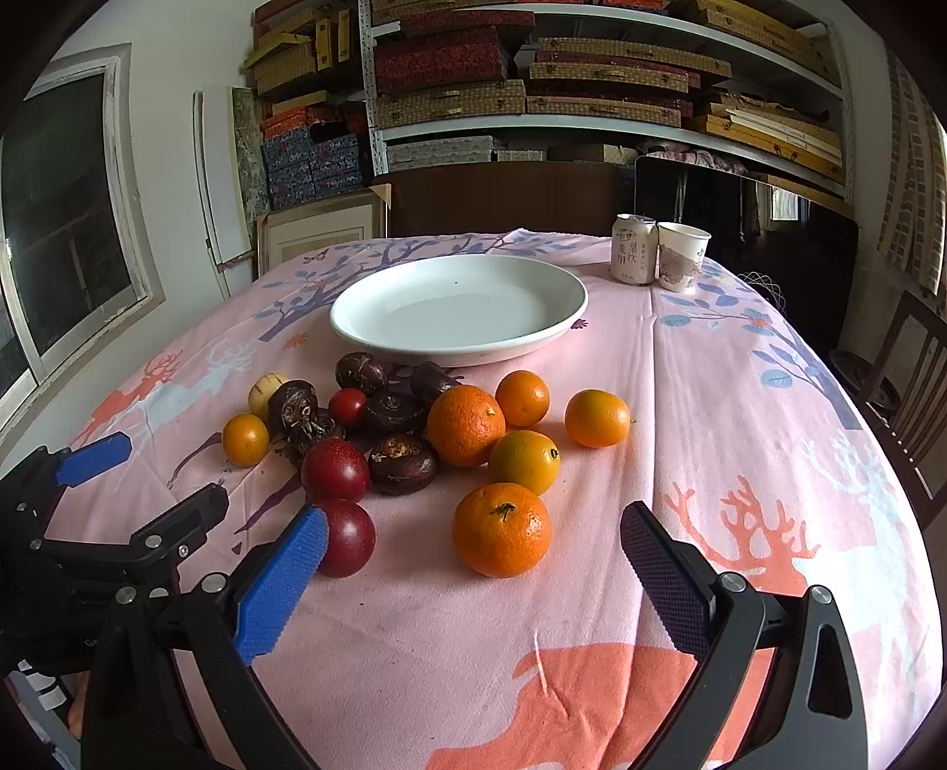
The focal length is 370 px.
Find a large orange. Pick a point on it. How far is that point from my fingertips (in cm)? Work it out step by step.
Where the fingertips would meet: at (479, 504), depth ≈ 12.9 cm
Large orange: at (501, 531), depth ≈ 14.2 cm
Forward = object depth − fingertip depth = 14.2 − 12.9 = 1.3 cm
Right of the fingertips ≈ 0.9 cm
Down from the fingertips ≈ 1.5 cm
Distance = √(forward² + right² + down²) = √(1.3² + 0.9² + 1.5²) = 2.2 cm
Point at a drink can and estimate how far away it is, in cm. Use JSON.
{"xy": [633, 233], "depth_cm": 39.7}
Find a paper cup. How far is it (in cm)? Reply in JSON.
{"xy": [682, 244], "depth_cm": 36.7}
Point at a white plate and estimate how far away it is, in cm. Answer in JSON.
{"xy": [465, 308], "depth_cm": 38.1}
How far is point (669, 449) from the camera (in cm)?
20.8
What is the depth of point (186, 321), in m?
1.06
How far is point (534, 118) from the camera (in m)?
0.93
